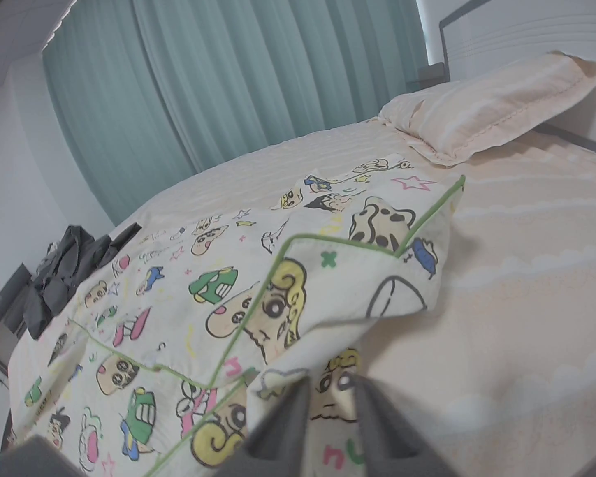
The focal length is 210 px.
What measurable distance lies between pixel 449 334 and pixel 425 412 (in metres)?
0.037

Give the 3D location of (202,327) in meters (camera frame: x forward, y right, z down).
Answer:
(0.132, -0.067, 0.058)

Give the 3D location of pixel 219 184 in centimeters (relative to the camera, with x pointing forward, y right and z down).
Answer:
(60.9, -22.9, -15.8)

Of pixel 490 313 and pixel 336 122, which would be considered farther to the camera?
pixel 336 122

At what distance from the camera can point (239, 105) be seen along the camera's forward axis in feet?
4.328

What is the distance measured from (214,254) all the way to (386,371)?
0.619 ft

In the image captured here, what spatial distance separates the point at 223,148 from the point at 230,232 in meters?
1.511

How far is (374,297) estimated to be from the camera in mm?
73

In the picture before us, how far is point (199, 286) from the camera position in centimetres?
17.5

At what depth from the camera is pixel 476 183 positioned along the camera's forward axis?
7.51 inches

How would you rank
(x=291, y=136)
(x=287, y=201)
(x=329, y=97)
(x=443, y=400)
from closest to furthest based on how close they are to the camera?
(x=443, y=400) < (x=287, y=201) < (x=329, y=97) < (x=291, y=136)

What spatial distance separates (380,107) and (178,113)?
1408 mm

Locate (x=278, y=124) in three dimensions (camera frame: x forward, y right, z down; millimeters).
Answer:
(1353, -143, -757)

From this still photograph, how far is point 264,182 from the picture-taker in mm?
425

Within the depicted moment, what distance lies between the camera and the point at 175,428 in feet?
0.258

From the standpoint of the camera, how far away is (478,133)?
24.5 centimetres

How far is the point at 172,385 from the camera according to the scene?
10.1 centimetres

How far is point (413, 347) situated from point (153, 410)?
15.1 cm

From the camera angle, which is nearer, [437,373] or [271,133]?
[437,373]

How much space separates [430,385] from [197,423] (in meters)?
0.113

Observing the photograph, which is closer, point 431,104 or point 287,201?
point 287,201

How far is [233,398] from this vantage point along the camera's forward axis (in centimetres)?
8.2

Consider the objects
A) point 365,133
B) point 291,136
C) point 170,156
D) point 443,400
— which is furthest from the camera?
point 170,156
